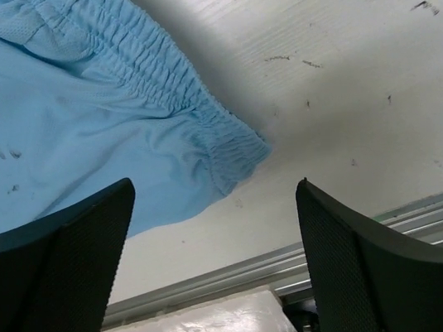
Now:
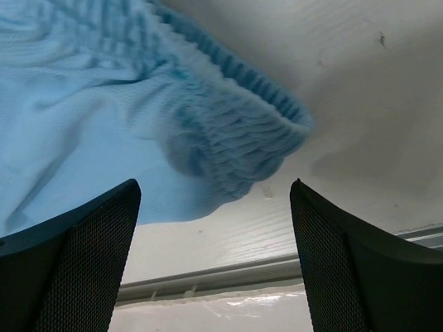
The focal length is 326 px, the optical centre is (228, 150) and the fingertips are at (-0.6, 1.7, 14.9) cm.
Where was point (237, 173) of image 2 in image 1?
[226, 175]
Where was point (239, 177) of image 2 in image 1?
[227, 179]
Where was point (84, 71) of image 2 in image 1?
[133, 109]
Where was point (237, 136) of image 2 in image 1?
[231, 149]
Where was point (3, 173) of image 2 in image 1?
[26, 190]
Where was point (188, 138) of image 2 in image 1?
[195, 155]
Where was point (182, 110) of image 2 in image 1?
[194, 136]
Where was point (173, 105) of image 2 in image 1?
[188, 134]
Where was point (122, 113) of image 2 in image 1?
[152, 139]
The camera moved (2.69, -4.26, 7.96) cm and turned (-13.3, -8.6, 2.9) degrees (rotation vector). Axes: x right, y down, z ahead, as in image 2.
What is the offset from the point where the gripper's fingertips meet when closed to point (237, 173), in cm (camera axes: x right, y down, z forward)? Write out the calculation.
Same point in image 1: (226, 175)
Lens distortion: small
Corrected for the turn = (226, 175) rotated by (13.3, 8.6, -2.9) degrees = (275, 97)
Shift in y = 97 − 173 = -76 px
Pixels from centre = 97 − 150 = -53 px
Depth = (focal length × move down − pixels from centre × move ahead) / shift = (326 × (-4.26) − (-53) × 7.96) / (-76) = (-1388.76 − (-421.88)) / (-76) = -966.88 / (-76) = 12.7 cm
Right of the camera = (x − centre x) × depth / focal length = (237 − 228) × 12.7 / 326 = 0.4 cm
Down from the camera = (y − centre y) × depth / focal length = (173 − 150) × 12.7 / 326 = 0.9 cm
Offset = (right, down, depth) − fingertips = (0.4, 0.9, 12.7) − (-0.6, 1.7, 14.9) = (1.0, -0.8, -2.2) cm
Between the fingers? no
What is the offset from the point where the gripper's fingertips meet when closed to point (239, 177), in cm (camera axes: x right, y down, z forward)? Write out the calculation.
Same point in image 1: (227, 179)
Lens distortion: small
Corrected for the turn = (227, 179) rotated by (13.3, 8.6, -2.9) degrees = (276, 101)
Shift in y = 101 − 177 = -76 px
Pixels from centre = 101 − 150 = -49 px
Depth = (focal length × move down − pixels from centre × move ahead) / shift = (326 × (-4.26) − (-49) × 7.96) / (-76) = (-1388.76 − (-390.04)) / (-76) = -998.72 / (-76) = 13.1 cm
Right of the camera = (x − centre x) × depth / focal length = (239 − 228) × 13.1 / 326 = 0.4 cm
Down from the camera = (y − centre y) × depth / focal length = (177 − 150) × 13.1 / 326 = 1.1 cm
Offset = (right, down, depth) − fingertips = (0.4, 1.1, 13.1) − (-0.6, 1.7, 14.9) = (1.0, -0.6, -1.8) cm
Between the fingers? maybe
